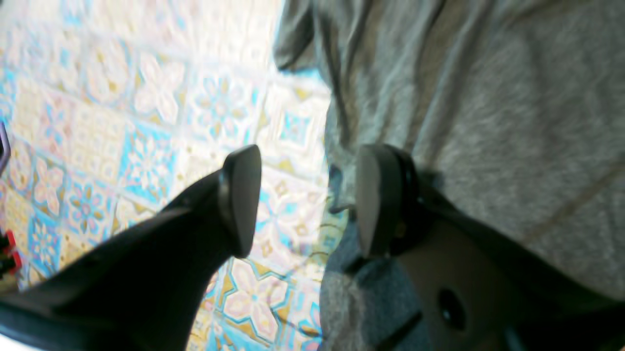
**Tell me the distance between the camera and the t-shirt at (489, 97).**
20.4 centimetres

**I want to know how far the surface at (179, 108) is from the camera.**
30.7 centimetres

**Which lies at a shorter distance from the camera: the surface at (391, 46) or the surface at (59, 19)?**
the surface at (391, 46)

